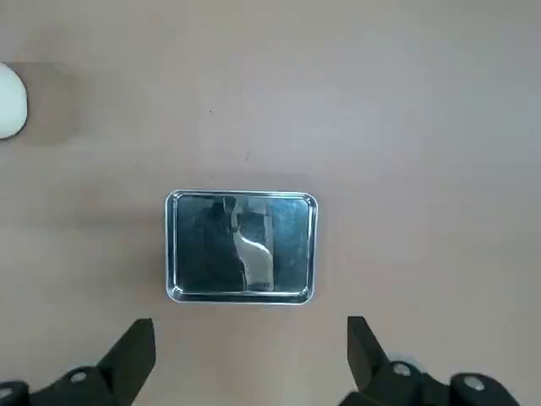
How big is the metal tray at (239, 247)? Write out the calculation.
True size ≈ 26.3 cm
Opposite edges: (166, 245), (313, 248)
Size in pixels = √((313 - 166)² + (248 - 245)²) = 147 px
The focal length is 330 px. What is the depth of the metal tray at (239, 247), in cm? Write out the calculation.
Depth = focal length × true size / size in pixels = 330 × 26.3 / 147 = 59.0 cm
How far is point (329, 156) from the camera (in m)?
0.577
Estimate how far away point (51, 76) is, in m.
0.547
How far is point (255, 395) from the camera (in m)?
0.629
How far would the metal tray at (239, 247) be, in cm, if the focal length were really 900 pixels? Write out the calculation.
Depth = focal length × true size / size in pixels = 900 × 26.3 / 147 = 161.0 cm
